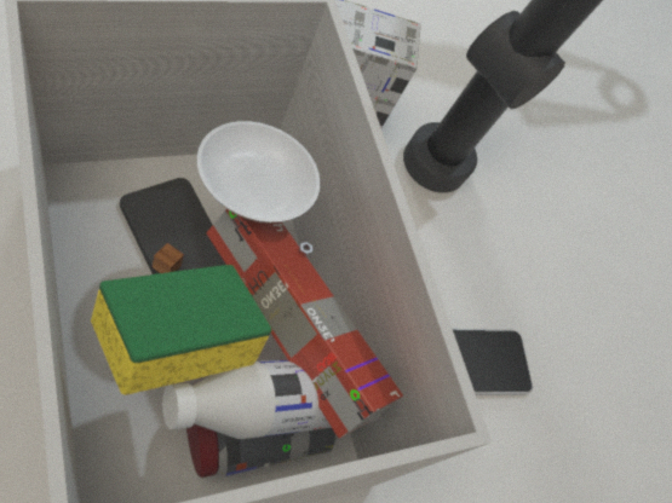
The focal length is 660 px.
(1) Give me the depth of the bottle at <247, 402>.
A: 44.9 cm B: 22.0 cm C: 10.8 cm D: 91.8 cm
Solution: A
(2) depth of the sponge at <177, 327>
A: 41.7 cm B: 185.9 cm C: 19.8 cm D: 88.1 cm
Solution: A
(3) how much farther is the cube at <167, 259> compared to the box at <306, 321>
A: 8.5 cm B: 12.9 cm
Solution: B
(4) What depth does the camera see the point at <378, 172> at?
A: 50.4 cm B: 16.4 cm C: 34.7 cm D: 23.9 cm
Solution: A
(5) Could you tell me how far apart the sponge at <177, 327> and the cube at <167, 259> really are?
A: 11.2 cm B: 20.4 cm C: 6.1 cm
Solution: B
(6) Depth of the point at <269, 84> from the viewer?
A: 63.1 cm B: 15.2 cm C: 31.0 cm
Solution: A
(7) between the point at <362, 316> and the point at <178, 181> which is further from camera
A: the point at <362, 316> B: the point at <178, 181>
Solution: B
